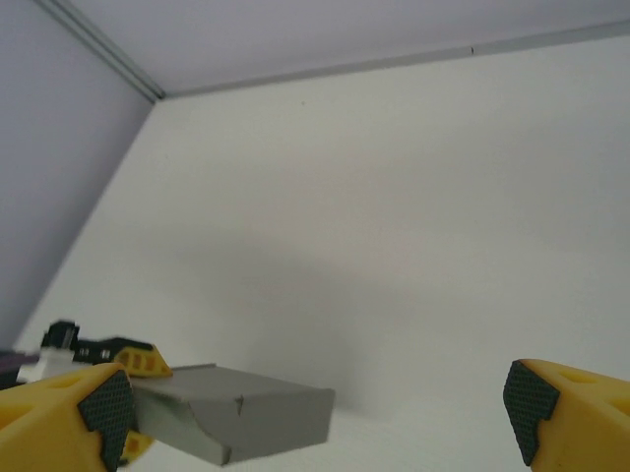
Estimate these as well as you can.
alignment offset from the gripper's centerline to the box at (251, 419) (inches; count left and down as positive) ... [1.7, 5.4]
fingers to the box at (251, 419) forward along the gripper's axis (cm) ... 9.6
